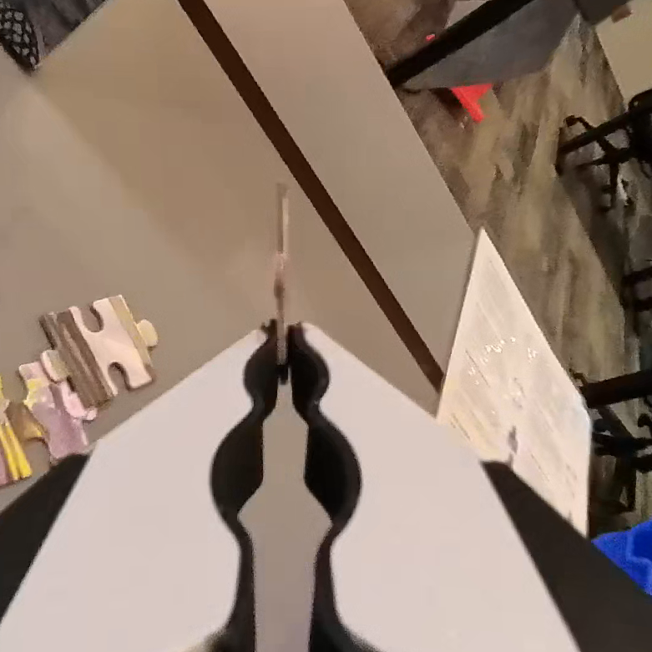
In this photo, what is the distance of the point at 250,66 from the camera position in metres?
0.345

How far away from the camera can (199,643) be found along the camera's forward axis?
6.5 centimetres

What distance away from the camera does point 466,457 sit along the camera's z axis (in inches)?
3.76

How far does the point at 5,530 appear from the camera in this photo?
0.257ft

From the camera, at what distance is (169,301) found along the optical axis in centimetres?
24.6
